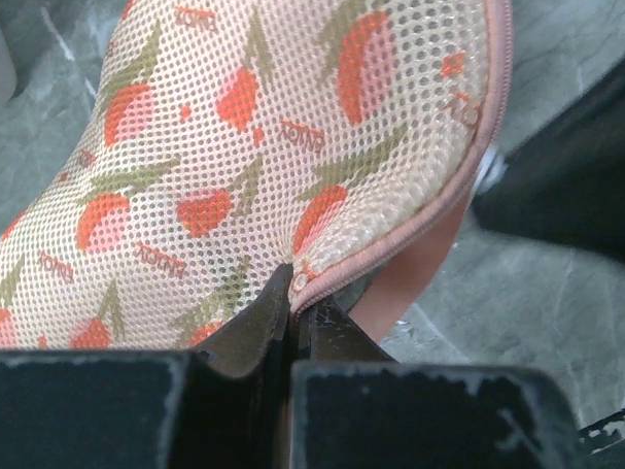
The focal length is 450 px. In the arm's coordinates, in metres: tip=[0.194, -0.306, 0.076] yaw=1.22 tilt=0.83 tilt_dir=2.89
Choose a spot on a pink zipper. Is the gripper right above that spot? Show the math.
Pink zipper: at (340, 278)
Going straight down, the gripper lands at: (325, 251)
Gap right in the image ≈ 0.015 m
Gap up in the image ≈ 0.008 m (measured parallel to the ground, though from here the point appears below the landing spot)
Image right, in the arm's axes = (cos(yaw), sin(yaw)) = (cos(1.22), sin(1.22)) = (0.344, 0.939)
Image up, in the arm's axes = (-sin(yaw), cos(yaw)) = (-0.939, 0.344)
Move = gap right × image right + gap up × image up = 0.015 × (0.344, 0.939) + 0.008 × (-0.939, 0.344) = (-0.002, 0.017) m
New position = tip + move = (0.194, -0.306) + (-0.002, 0.017) = (0.192, -0.289) m
Distance to move = √((-0.002)² + 0.017²) = 0.017 m
Lined up (within 0.02 m)? 0.017 < 0.02, so yes
